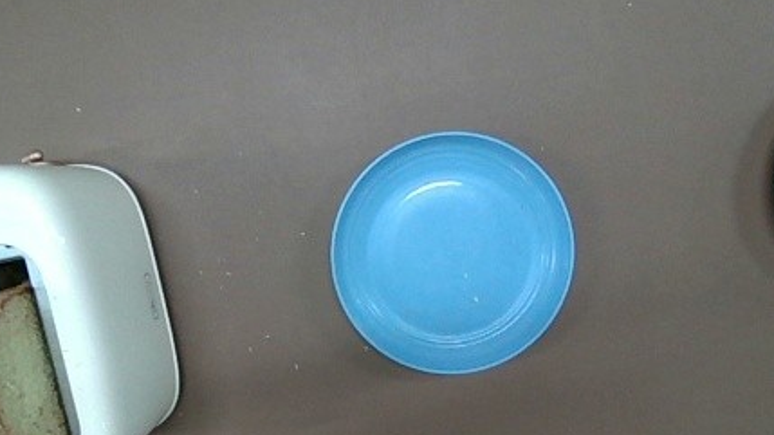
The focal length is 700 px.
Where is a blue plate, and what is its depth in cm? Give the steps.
Pixel: (451, 249)
Opposite edges: (331, 253), (574, 253)
Span in pixels = 574 - 331 = 243 px
True span ~ 20.1 cm
Depth = focal length * true span / span in pixels = 700 * 20.1 / 243 = 57.9 cm
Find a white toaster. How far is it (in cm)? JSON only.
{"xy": [103, 291], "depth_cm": 47.5}
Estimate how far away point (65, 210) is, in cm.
45.2
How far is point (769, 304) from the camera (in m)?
0.595
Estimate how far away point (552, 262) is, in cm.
58.1
